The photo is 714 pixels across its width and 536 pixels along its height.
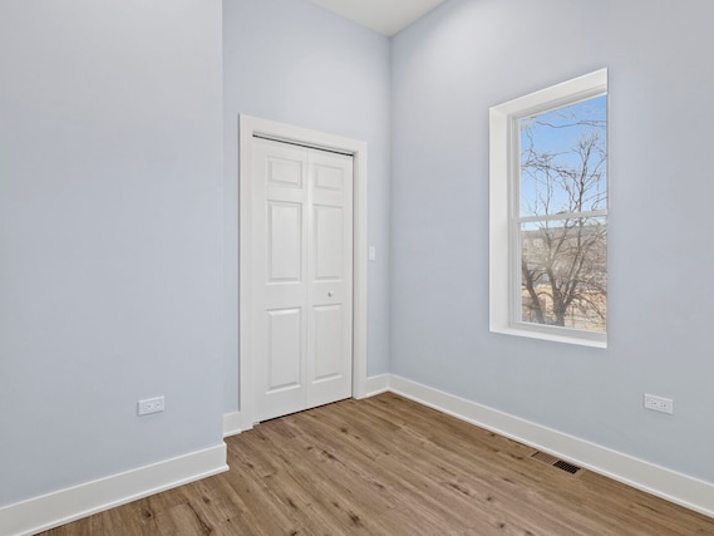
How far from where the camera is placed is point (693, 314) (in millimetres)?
2025

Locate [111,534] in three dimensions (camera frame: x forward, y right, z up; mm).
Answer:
(1810, -1085, -1174)

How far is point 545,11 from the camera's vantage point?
2623 mm

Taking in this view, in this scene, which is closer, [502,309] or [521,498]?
[521,498]

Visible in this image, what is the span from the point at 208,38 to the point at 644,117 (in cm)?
240

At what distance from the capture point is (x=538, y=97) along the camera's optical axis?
271 centimetres

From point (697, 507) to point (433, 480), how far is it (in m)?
1.25

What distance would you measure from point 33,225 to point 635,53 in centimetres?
312

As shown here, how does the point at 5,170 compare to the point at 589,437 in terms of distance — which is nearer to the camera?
the point at 5,170

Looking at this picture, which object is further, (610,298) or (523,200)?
(523,200)

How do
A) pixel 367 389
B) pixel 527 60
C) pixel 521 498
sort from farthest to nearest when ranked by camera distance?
pixel 367 389
pixel 527 60
pixel 521 498

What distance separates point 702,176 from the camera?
78.3 inches

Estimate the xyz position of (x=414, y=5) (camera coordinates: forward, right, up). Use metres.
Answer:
(3.29, 0.46, 2.10)

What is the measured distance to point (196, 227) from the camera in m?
2.27

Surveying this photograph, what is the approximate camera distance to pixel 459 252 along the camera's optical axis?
317 centimetres

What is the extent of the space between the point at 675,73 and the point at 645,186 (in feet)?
1.84

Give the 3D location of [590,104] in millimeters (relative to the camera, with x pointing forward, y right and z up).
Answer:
(2664, 1506, 1052)

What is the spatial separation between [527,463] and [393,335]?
1.58 meters

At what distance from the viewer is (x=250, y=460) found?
2467 mm

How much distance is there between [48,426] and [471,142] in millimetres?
3056

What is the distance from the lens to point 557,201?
111 inches

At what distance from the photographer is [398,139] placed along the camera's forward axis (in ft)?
12.1

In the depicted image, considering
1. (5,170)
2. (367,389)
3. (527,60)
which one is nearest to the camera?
(5,170)
